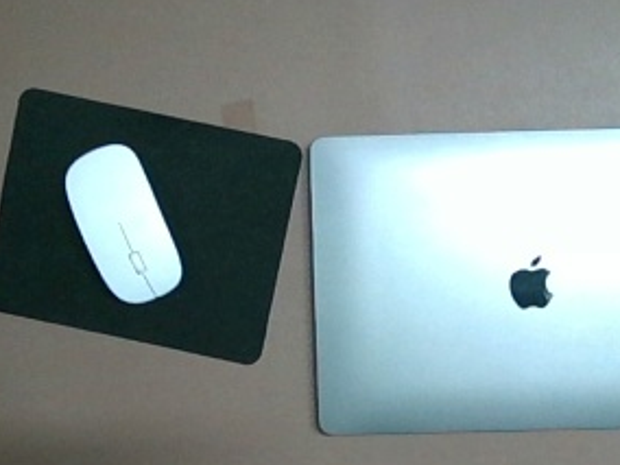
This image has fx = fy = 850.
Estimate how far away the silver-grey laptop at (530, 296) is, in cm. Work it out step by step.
Real size ≈ 21.0 cm
Edges: (526, 131), (534, 428)
Size in the image = √((534 − 526)² + (428 − 131)²) = 297 px
Distance from the camera = focal length × real size ÷ size in the image = 850 × 21.0 ÷ 297 = 60.1 cm
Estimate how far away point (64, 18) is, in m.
0.60
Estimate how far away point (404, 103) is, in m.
0.59
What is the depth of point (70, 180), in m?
0.59
